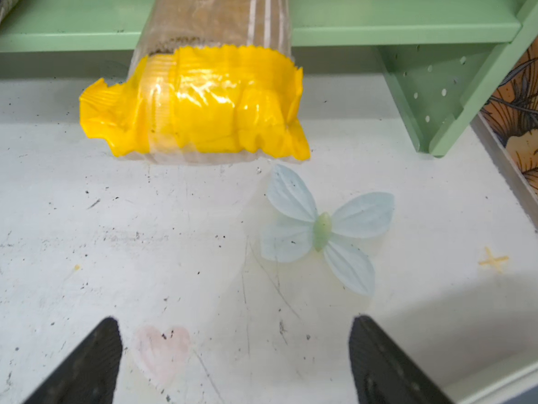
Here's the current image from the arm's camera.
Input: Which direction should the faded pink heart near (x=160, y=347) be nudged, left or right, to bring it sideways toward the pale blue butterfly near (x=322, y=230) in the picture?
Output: Right.
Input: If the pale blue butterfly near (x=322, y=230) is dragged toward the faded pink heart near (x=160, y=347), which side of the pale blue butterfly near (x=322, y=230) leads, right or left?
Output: Left.
